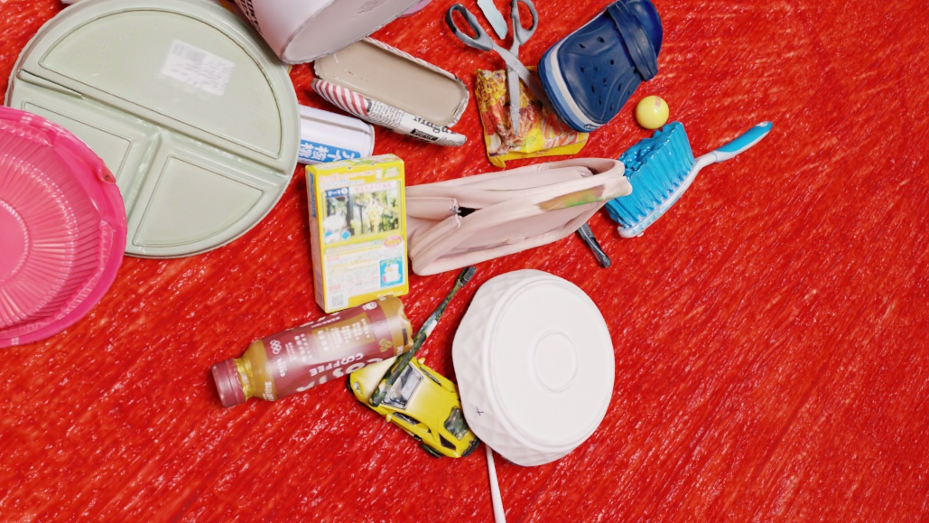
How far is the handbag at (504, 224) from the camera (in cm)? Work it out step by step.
Edges: (406, 231), (631, 191)
Actual size ≈ 21.7 cm
Size in the image = √((631 - 406)² + (231 - 191)²) = 229 px
Focal length ≈ 830 px
Distance from the camera = focal length · actual size / size in the image = 830 · 21.7 / 229 = 78.7 cm
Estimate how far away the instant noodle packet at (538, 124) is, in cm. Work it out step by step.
Edges: (483, 132), (588, 133)
Actual size ≈ 11.7 cm
Size in the image = √((588 - 483)² + (133 - 132)²) = 105 px
Distance from the camera = focal length · actual size / size in the image = 830 · 11.7 / 105 = 92.5 cm
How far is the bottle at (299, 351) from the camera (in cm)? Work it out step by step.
Edges: (216, 389), (409, 321)
Actual size ≈ 18.7 cm
Size in the image = √((409 - 216)² + (389 - 321)²) = 205 px
Distance from the camera = focal length · actual size / size in the image = 830 · 18.7 / 205 = 75.7 cm
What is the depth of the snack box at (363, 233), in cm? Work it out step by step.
Edges: (352, 160), (361, 304)
Actual size ≈ 13.6 cm
Size in the image = √((361 - 352)² + (304 - 160)²) = 144 px
Distance from the camera = focal length · actual size / size in the image = 830 · 13.6 / 144 = 78.4 cm
